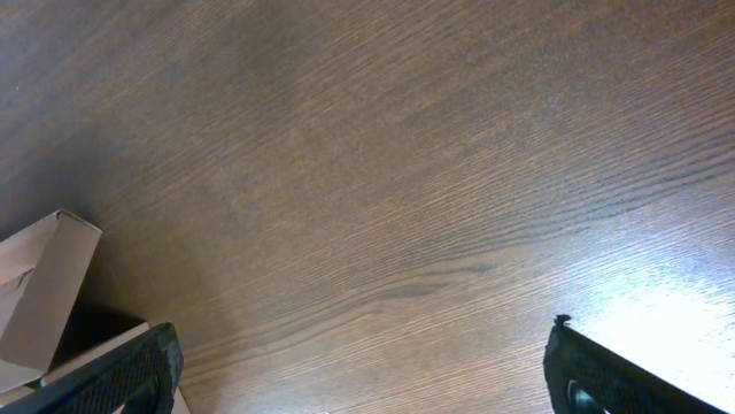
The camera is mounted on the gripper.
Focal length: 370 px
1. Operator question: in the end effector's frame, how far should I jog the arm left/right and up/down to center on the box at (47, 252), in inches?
Left by 10.5 inches and down by 3.7 inches.
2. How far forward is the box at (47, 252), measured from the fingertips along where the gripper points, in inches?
7.5 inches.
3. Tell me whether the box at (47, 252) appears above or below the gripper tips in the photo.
Above.
